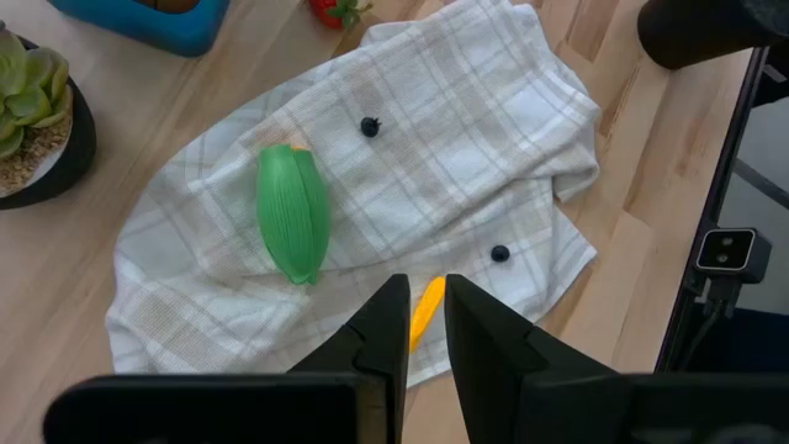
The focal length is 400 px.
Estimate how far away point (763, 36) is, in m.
0.338
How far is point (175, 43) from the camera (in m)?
0.265
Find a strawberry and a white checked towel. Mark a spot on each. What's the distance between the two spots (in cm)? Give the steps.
Strawberry: at (335, 19), depth ≈ 31.8 cm
White checked towel: at (445, 185), depth ≈ 32.3 cm
Difference in the image plane ≈ 16.0 cm
Depth difference = 32.3 − 31.8 = 0.5 cm
Total distance = √(difference in the image plane² + depth difference²) = √(16.0² + 0.5²) = 16.0 cm
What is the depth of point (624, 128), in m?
0.403
